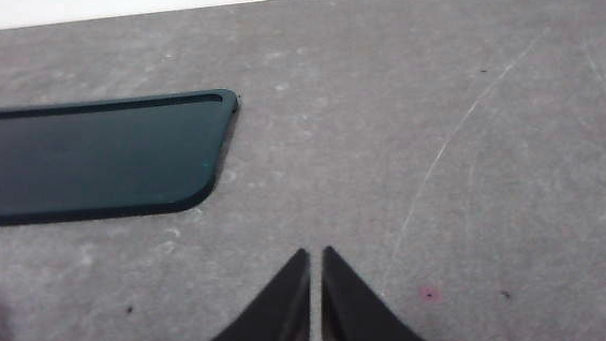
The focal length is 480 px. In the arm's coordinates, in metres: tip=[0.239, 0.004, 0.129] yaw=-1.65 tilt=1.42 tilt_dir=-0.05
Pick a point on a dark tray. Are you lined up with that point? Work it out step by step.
Dark tray: at (90, 154)
Where the gripper would land if it went straight down: below the image
Error right in the image: about -0.198 m
Error up in the image: about 0.246 m
Image right, in the arm's axes = (cos(yaw), sin(yaw)) = (cos(-1.65), sin(-1.65)) = (-0.079, -0.997)
Image up, in the arm's axes = (-sin(yaw), cos(yaw)) = (0.997, -0.079)
Move = error right * image right + error up * image up = -0.198 * (-0.079, -0.997) + 0.246 * (0.997, -0.079) = (0.261, 0.178) m
Goal = tip + move = (0.239, 0.004) + (0.261, 0.178) = (0.500, 0.182) m
Length of the move = sqrt(0.261^2 + 0.178^2) = 0.316 m
Lined up (within 0.02 m)? 0.316 >= 0.02, so no
